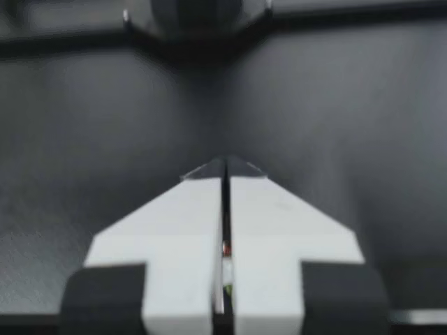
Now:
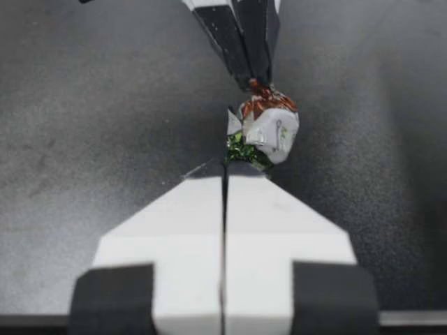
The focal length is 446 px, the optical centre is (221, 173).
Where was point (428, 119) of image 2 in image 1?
[383, 185]
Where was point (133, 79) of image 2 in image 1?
[111, 137]
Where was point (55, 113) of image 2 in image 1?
[31, 161]
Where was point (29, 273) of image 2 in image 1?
out of view
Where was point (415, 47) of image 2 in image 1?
[370, 125]
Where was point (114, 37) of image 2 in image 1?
[98, 101]
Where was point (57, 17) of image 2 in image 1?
[48, 82]
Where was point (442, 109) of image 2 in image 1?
[395, 177]
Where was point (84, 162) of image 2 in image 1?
[53, 206]
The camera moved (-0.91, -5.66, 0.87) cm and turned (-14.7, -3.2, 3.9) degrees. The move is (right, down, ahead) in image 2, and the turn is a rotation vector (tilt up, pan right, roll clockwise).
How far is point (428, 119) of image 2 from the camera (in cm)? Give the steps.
In image 1: (383, 185)
Lens distortion: small
Without the rotation = (383, 185) rotated by (14.7, 3.2, -3.9) degrees = (414, 55)
Parallax in y = 55 - 119 = -64 px
Pixels from centre = 55 - 173 = -118 px
Depth = (focal length · move down - pixels from centre · move ahead) / parallax = (446 · (-5.66) - (-118) · 0.87) / (-64) = (-2524.36 - (-102.66)) / (-64) = -2421.7 / (-64) = 37.8 cm
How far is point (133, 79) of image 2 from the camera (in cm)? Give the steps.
In image 1: (111, 137)
Lens distortion: small
Without the rotation = (111, 137) rotated by (14.7, 3.2, -3.9) degrees = (126, 25)
Parallax in y = 25 - 79 = -54 px
Pixels from centre = 25 - 173 = -148 px
Depth = (focal length · move down - pixels from centre · move ahead) / parallax = (446 · (-5.66) - (-148) · 0.87) / (-54) = (-2524.36 - (-128.76)) / (-54) = -2395.6 / (-54) = 44.4 cm
